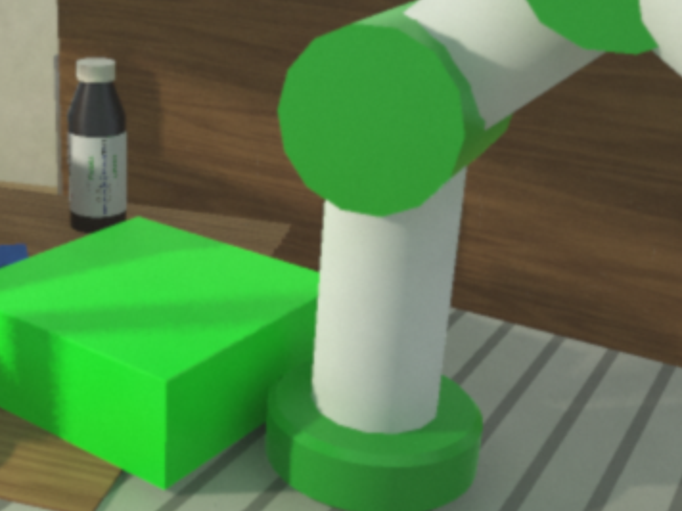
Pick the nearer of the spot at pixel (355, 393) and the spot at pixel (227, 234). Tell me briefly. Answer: Should be the spot at pixel (355, 393).
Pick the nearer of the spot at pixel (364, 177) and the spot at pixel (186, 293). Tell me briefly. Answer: Should be the spot at pixel (364, 177).
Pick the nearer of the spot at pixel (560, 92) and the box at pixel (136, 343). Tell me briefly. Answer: Should be the box at pixel (136, 343).
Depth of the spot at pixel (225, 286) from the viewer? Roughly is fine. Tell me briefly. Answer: Maybe 59 cm.
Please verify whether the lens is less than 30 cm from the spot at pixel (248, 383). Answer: No.
